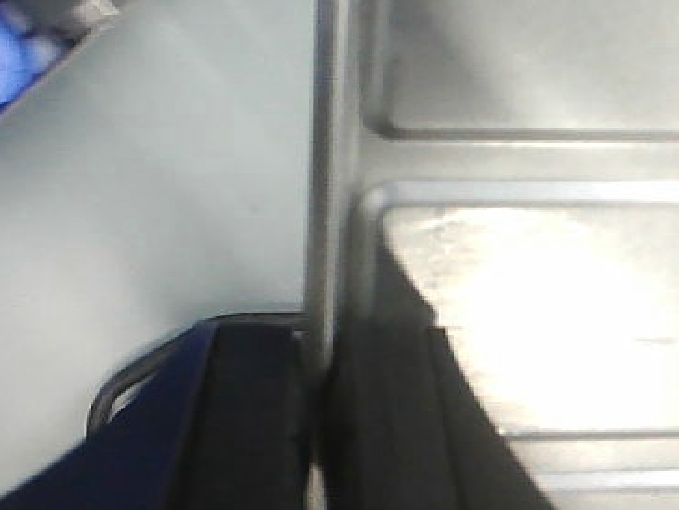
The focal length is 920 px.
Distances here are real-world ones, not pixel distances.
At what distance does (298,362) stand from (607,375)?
0.068 m

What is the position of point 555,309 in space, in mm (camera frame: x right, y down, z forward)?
(34, 8, 147)

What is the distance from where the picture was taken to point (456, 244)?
0.139 meters

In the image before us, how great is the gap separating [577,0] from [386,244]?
0.044 metres

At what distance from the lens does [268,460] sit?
8.7 cm

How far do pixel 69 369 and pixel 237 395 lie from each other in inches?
34.60

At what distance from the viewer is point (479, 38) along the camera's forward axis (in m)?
0.129

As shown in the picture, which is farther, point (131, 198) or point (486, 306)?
point (131, 198)

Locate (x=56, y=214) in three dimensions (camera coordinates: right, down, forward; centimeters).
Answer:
(-28.2, -4.0, 90.6)

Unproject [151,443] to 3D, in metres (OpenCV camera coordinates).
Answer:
(-0.017, 0.017, 0.086)

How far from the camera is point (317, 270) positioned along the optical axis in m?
0.118

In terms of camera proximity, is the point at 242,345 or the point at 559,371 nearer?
the point at 242,345

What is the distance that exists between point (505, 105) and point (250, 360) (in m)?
0.056

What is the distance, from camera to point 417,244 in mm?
137

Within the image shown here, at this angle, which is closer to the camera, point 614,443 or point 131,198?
point 614,443

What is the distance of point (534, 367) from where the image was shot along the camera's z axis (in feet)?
0.493

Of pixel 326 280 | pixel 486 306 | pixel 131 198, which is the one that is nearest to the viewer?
pixel 326 280

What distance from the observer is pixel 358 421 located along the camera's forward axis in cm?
8.9

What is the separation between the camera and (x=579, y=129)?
0.137 m

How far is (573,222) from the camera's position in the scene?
14.2 centimetres

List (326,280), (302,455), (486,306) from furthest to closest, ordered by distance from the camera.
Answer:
1. (486,306)
2. (326,280)
3. (302,455)

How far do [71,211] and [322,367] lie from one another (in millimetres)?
846

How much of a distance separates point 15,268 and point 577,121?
84.9 cm
